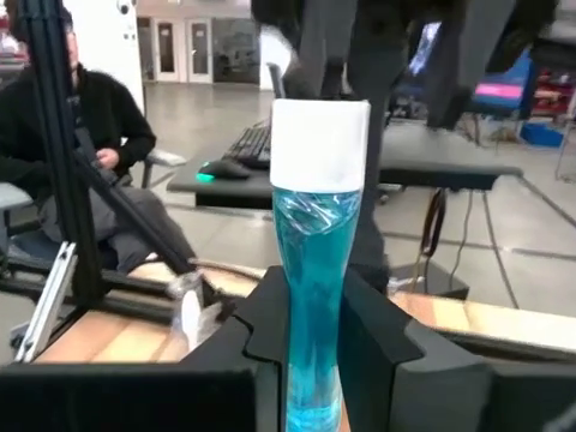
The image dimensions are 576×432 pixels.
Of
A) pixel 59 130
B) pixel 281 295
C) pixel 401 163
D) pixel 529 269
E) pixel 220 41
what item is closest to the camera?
pixel 281 295

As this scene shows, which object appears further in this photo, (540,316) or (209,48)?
(209,48)

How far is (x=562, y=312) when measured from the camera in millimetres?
2065

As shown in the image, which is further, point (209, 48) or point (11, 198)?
point (209, 48)

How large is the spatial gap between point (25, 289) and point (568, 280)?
275.6 cm

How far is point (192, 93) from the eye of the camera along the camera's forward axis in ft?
16.134

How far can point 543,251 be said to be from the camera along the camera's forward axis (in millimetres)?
2704

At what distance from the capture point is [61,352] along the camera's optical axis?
1.553ft

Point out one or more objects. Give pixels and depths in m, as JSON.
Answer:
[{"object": "white cap", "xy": [319, 147], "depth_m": 0.084}]

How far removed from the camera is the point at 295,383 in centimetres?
9.6

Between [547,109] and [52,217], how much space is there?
20.431 ft

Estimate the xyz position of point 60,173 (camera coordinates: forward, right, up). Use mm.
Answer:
(467, -281, 53)

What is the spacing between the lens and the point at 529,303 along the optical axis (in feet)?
6.972

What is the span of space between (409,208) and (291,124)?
3283 millimetres

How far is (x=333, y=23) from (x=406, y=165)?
2.670ft

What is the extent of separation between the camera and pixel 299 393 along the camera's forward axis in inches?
3.80

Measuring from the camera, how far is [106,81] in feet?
4.528

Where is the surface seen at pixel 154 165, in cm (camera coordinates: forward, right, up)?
(150.6, -52.5, 20.0)
